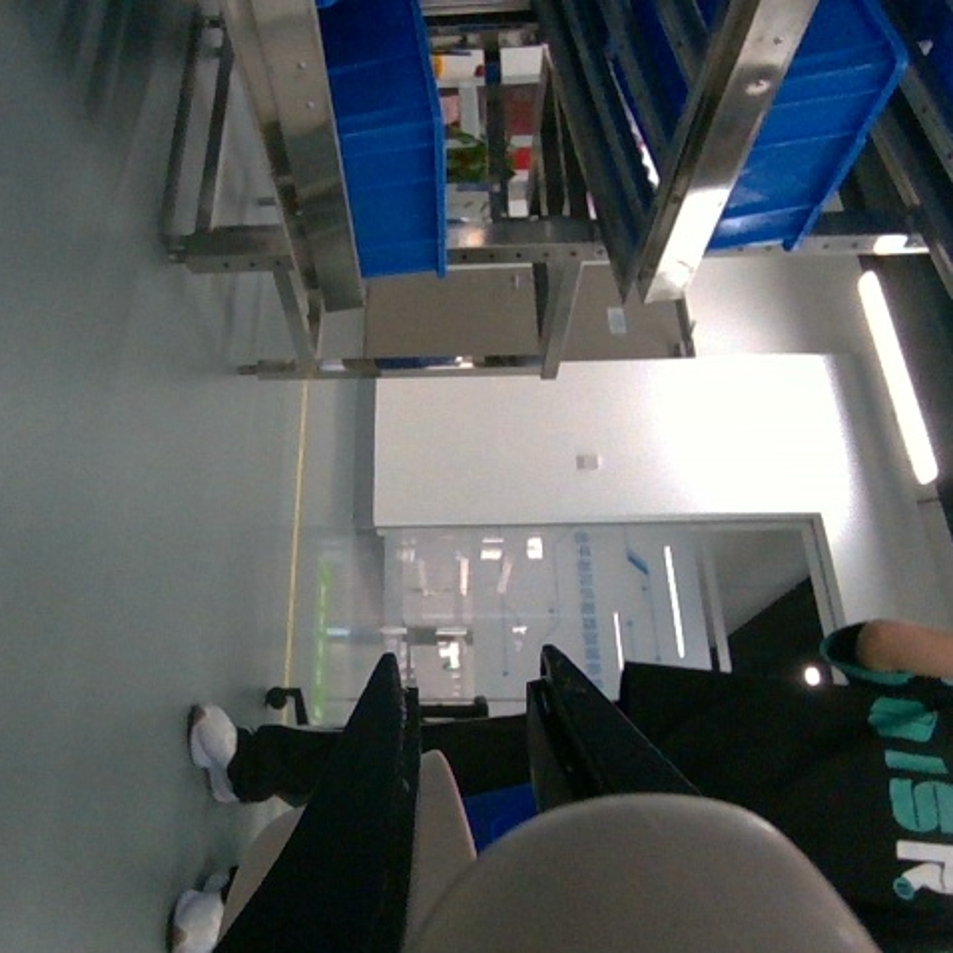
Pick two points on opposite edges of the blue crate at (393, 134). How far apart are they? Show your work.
Actual span ≈ 14.4 cm
Opposite edges: (339, 144), (441, 127)
Span in the image = √((441 - 339)² + (144 - 127)²) = 103 px
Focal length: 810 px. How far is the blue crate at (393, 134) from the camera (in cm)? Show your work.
Distance from the camera = focal length · actual span / span in the image = 810 · 14.4 / 103 = 113.2 cm
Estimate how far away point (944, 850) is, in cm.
128.3
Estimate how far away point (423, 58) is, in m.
1.108
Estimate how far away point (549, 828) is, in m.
0.074
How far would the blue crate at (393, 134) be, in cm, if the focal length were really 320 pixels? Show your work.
Distance from the camera = focal length · actual span / span in the image = 320 · 14.4 / 103 = 44.7 cm
